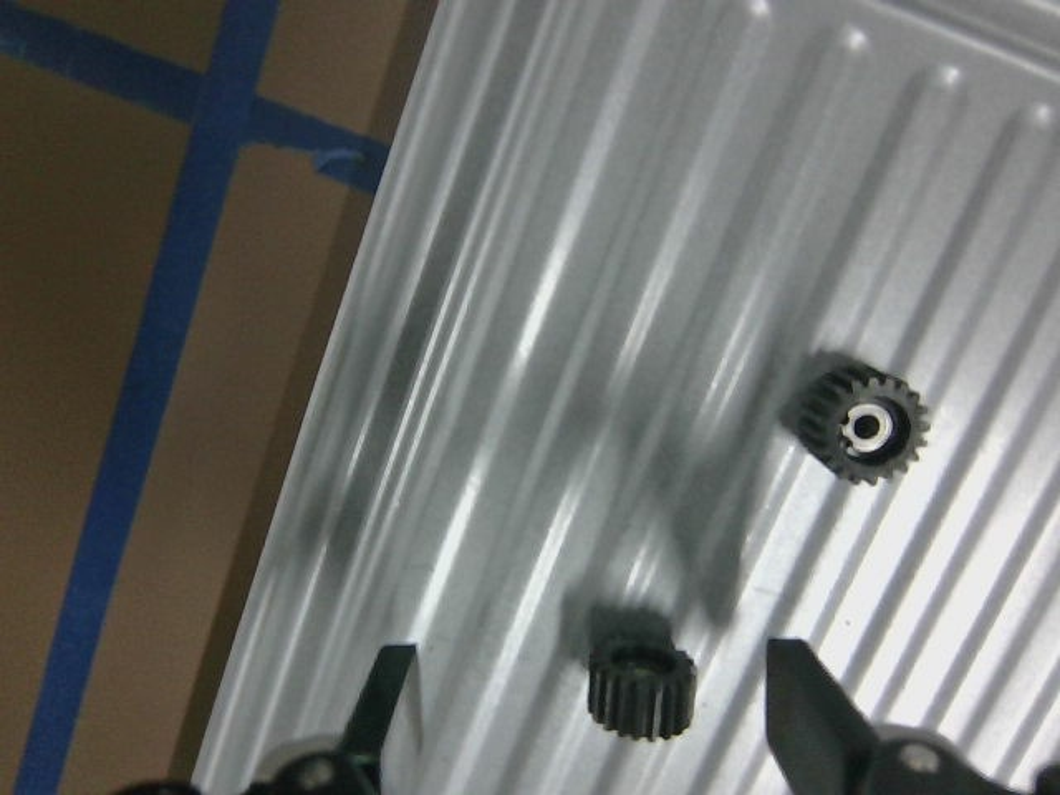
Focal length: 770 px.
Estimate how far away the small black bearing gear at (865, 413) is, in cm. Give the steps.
Real size ≈ 2.1 cm
Edges: (841, 477), (881, 374)
Size in pixels = √((881 − 841)² + (477 − 374)²) = 110 px
Distance = focal length × real size ÷ size in pixels = 770 × 2.1 ÷ 110 = 14.7 cm
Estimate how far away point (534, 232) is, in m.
0.151
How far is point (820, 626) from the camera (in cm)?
16.5
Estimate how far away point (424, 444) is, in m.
0.160
